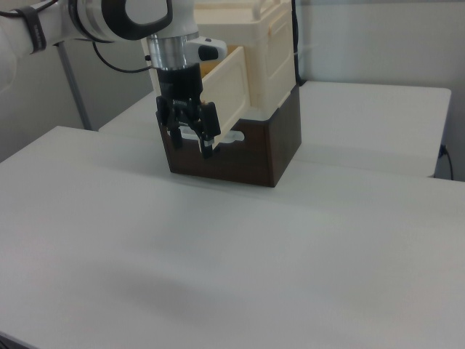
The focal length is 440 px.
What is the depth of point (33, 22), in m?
0.65
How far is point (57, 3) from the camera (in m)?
0.68
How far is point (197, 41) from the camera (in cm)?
72.1
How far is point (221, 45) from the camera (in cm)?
72.9
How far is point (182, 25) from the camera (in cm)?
70.9
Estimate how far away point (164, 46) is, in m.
0.71
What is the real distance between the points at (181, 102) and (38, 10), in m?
0.26
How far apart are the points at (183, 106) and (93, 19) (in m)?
0.21
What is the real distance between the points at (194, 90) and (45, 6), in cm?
26.1
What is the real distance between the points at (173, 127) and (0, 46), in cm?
36.8
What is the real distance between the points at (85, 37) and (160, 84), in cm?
14.1
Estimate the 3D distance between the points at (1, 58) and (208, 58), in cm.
31.9
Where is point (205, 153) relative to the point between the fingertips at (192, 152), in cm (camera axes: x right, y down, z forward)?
2.7, 0.5, -4.2
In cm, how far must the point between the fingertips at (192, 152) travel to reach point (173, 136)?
5.2
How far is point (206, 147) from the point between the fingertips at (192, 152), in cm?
5.9
